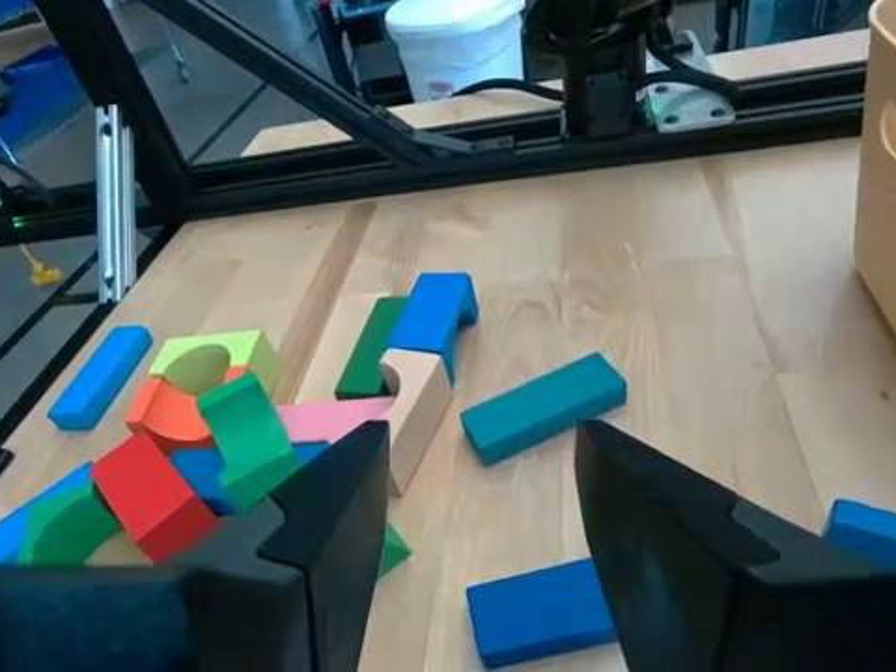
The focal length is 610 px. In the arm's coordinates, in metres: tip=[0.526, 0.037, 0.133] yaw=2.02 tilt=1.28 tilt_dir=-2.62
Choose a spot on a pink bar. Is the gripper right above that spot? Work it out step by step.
Pink bar: pixel (320, 420)
Where the gripper would land: below the picture
Gap right in the picture ≈ -0.092 m
Gap up in the picture ≈ 0.130 m
Picture right, in the arm's axes = (cos(yaw), sin(yaw)) = (cos(2.02), sin(2.02)) = (-0.434, 0.901)
Picture up, in the arm's axes = (-sin(yaw), cos(yaw)) = (-0.901, -0.434)
Move = gap right × picture right + gap up × picture up = -0.092 × (-0.434, 0.901) + 0.130 × (-0.901, -0.434) = (-0.077, -0.139) m
Target = tip + move = (0.526, 0.037) + (-0.077, -0.139) = (0.449, -0.102) m
Length of the move = √((-0.077)² + (-0.139)²) = 0.159 m
Lined up (within 0.02 m)? 0.159 ≥ 0.02, so no
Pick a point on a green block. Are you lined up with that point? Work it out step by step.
Green block: pixel (361, 381)
Where the gripper would land: below the picture
Gap right in the picture ≈ -0.073 m
Gap up in the picture ≈ 0.151 m
Picture right, in the arm's axes = (cos(yaw), sin(yaw)) = (cos(2.02), sin(2.02)) = (-0.434, 0.901)
Picture up, in the arm's axes = (-sin(yaw), cos(yaw)) = (-0.901, -0.434)
Move = gap right × picture right + gap up × picture up = -0.073 × (-0.434, 0.901) + 0.151 × (-0.901, -0.434) = (-0.104, -0.131) m
Target = tip + move = (0.526, 0.037) + (-0.104, -0.131) = (0.422, -0.094) m
Length of the move = √((-0.104)² + (-0.131)²) = 0.167 m
Lined up (within 0.02 m)? 0.167 ≥ 0.02, so no
